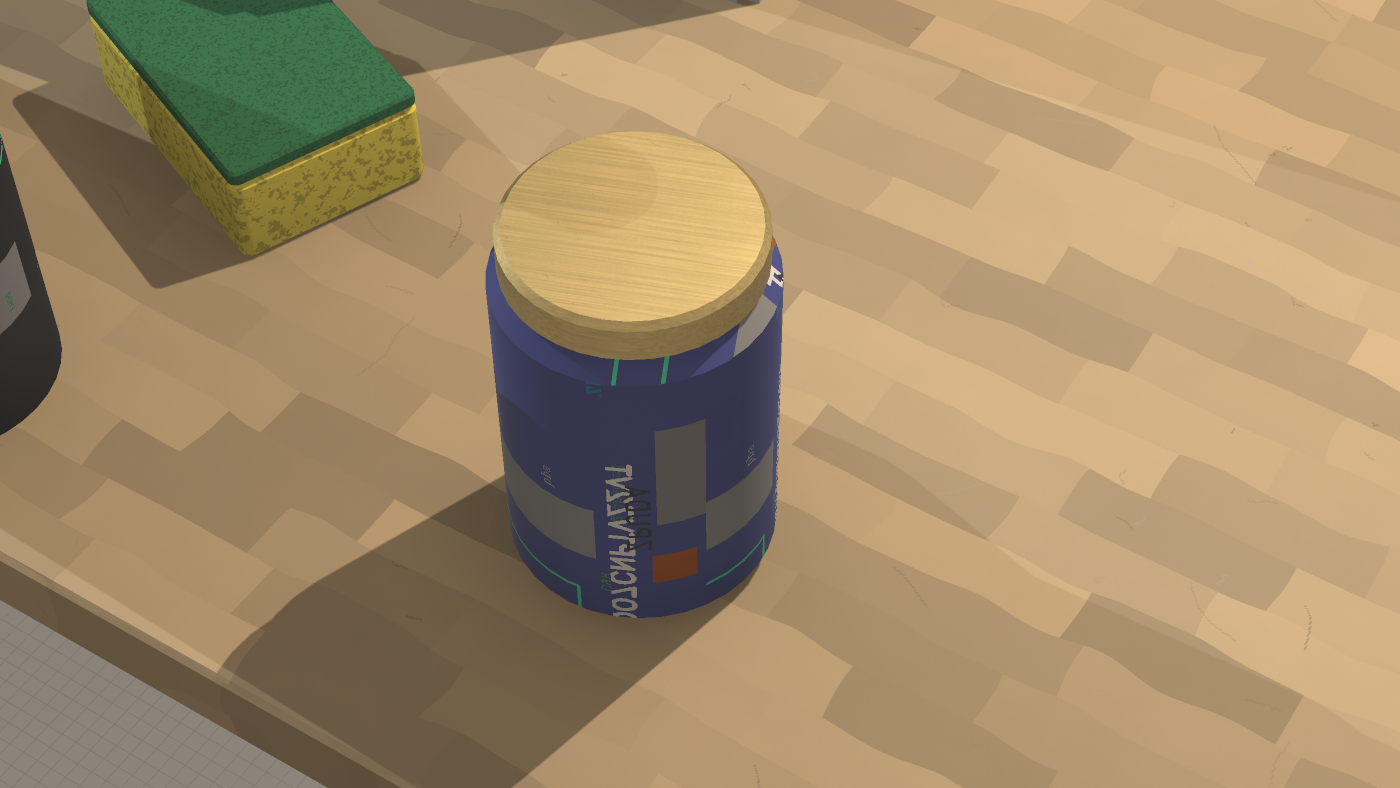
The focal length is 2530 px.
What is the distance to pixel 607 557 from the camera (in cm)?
73.2

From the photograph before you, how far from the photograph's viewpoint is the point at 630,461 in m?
0.697

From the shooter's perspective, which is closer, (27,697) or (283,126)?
(283,126)

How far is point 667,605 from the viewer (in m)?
0.750

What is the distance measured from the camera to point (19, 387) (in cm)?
80.4

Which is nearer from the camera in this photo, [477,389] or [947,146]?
[477,389]

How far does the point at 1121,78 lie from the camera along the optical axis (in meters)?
0.916

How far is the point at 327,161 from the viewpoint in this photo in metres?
0.849

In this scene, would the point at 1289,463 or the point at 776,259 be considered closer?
the point at 776,259

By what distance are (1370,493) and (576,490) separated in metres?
0.257

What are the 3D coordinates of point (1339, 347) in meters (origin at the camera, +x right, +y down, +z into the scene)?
(0.210, -0.015, 0.830)

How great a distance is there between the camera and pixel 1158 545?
77.8 centimetres

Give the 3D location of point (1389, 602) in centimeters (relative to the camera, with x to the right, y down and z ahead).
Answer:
(20.8, 6.3, 76.3)

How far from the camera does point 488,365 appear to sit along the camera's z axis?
82.7 centimetres

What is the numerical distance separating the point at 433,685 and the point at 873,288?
210 mm

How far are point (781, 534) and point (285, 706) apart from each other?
16.0cm

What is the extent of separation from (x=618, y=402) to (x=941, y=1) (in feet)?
1.063
